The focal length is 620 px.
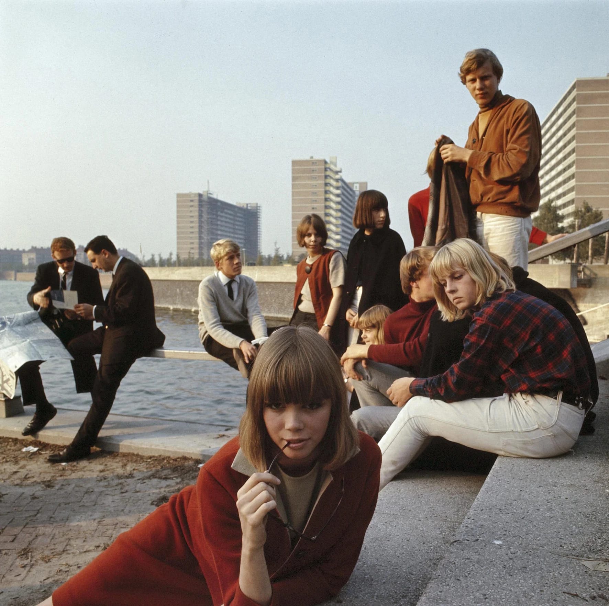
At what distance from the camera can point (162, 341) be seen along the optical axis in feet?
20.1

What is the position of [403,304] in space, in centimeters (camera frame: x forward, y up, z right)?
(491, -1, 79)

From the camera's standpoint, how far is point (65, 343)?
20.9ft

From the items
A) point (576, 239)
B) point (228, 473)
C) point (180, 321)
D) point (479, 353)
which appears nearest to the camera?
point (228, 473)

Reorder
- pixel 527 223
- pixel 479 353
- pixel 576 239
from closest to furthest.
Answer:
pixel 479 353
pixel 527 223
pixel 576 239

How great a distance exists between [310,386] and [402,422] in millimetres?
1530

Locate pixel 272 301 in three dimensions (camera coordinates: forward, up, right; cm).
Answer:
(2966, 8, -153)

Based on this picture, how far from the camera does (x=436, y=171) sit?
13.8 feet

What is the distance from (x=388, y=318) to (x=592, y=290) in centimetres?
1842

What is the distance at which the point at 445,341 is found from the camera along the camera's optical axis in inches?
126

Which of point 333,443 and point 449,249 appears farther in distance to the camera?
point 449,249

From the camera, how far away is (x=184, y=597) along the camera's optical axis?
1.85m

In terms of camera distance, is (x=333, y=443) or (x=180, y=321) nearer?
(x=333, y=443)

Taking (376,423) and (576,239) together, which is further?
(576,239)

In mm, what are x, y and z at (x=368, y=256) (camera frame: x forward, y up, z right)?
(4945, 375, 512)

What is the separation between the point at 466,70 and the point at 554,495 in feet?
8.94

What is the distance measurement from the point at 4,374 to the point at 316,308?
343 centimetres

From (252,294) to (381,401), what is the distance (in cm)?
241

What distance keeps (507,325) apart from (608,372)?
94.5 inches

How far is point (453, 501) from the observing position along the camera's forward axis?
112 inches

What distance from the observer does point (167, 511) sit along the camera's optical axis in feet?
6.10

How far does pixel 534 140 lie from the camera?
3846mm

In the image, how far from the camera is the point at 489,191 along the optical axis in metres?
3.95
